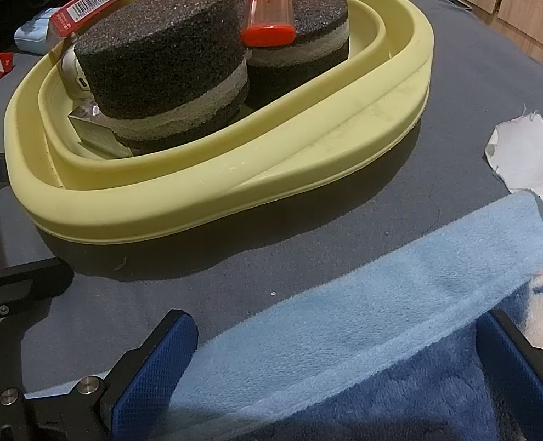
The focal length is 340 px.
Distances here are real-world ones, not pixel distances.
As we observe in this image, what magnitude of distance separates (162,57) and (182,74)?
0.48 inches

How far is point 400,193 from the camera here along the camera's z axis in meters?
0.160

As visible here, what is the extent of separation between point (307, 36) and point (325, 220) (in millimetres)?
90

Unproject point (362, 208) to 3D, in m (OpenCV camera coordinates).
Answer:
(0.043, -0.005, 0.160)

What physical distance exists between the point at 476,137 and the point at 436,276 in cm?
10.3

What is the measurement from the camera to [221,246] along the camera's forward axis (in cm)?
16.0

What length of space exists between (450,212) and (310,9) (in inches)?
5.19

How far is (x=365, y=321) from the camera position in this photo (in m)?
0.119

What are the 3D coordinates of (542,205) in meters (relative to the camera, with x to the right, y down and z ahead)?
(0.137, -0.008, 0.137)

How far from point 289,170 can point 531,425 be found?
114 mm

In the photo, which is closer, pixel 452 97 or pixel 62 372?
pixel 62 372

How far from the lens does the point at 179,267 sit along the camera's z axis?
156 mm

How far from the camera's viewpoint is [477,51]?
0.234 m

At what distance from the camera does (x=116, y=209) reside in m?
0.117

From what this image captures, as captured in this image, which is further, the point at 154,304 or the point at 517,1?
the point at 517,1

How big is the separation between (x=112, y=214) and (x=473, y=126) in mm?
199

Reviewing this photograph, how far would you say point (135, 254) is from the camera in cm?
16.3

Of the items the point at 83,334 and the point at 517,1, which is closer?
the point at 83,334

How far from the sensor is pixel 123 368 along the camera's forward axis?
3.48 inches

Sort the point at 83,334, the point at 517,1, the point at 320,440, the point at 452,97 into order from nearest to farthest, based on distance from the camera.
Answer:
1. the point at 320,440
2. the point at 83,334
3. the point at 452,97
4. the point at 517,1

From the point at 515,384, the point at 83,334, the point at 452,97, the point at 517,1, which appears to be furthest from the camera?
the point at 517,1

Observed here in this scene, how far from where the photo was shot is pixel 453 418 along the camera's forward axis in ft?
0.326

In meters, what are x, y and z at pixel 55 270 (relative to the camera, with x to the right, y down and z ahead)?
(-0.111, 0.025, 0.150)
